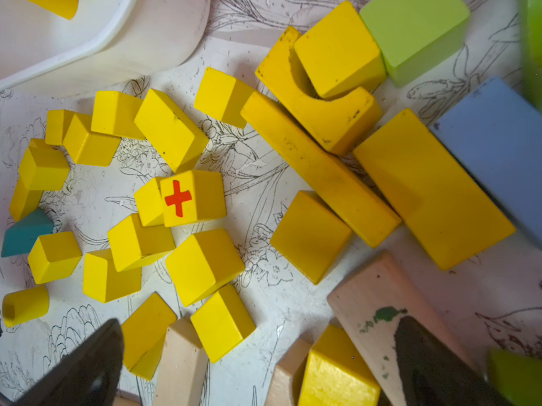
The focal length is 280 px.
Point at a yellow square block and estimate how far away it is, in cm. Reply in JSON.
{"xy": [311, 237], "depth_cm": 12.9}
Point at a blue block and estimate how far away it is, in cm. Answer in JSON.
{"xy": [540, 176], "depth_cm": 10.2}
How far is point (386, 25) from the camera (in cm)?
11.6
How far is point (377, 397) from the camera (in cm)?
11.2
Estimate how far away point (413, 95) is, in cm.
13.6
